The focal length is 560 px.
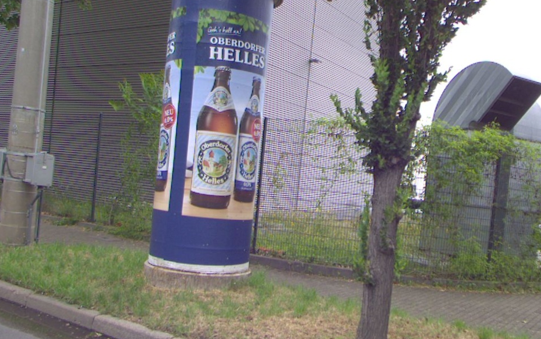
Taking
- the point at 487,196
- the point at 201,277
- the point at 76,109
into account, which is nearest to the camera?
the point at 201,277

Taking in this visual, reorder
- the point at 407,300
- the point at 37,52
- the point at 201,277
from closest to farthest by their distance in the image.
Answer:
the point at 201,277, the point at 407,300, the point at 37,52

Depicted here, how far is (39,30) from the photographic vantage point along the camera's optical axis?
9498 mm

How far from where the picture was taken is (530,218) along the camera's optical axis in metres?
10.5

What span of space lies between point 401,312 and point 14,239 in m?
6.32

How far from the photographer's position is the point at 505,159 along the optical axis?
1021 cm

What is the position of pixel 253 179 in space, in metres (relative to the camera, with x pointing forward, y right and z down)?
(7.48, -0.22, 0.13)

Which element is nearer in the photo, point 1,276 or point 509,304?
point 1,276

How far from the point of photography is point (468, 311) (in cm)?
799

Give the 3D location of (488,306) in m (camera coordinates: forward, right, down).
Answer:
(8.42, 3.46, 2.08)

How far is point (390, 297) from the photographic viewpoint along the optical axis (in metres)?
4.79

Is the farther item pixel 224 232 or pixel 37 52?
pixel 37 52

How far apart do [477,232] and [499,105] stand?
3063 millimetres

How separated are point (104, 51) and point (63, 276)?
40.8ft

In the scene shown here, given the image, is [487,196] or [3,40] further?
[3,40]

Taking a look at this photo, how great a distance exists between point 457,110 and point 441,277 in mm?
3635

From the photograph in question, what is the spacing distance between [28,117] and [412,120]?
6930 mm

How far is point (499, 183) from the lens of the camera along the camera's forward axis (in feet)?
33.0

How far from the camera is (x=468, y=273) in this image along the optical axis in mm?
9960

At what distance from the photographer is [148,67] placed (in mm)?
17364

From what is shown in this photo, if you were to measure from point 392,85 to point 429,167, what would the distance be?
16.6ft

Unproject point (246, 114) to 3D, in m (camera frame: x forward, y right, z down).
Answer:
(7.35, -0.29, -0.68)

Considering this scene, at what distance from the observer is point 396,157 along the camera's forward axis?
15.6 feet
